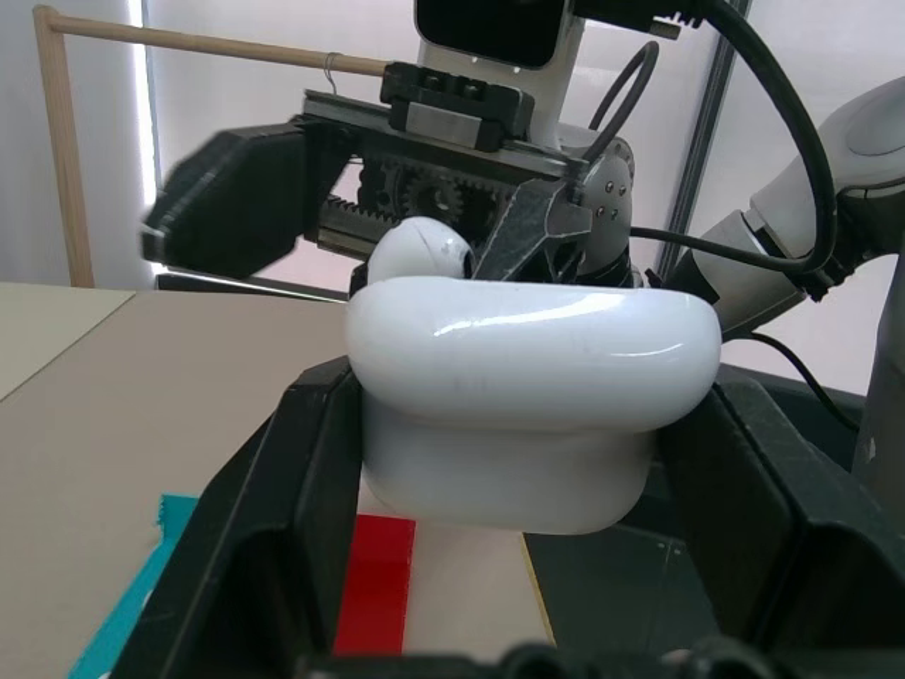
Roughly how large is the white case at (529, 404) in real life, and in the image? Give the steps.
Actual span ≈ 4.5 cm
Edges: (360, 385), (677, 421)
Span in the image = √((677 - 360)² + (421 - 385)²) = 319 px
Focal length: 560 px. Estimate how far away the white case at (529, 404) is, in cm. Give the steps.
Distance = focal length · actual span / span in the image = 560 · 4.5 / 319 = 7.9 cm
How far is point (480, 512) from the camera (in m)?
0.093
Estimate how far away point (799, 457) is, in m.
0.066
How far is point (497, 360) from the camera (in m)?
0.073
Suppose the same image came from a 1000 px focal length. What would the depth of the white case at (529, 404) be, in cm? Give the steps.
Distance = focal length · actual span / span in the image = 1000 · 4.5 / 319 = 14.1 cm
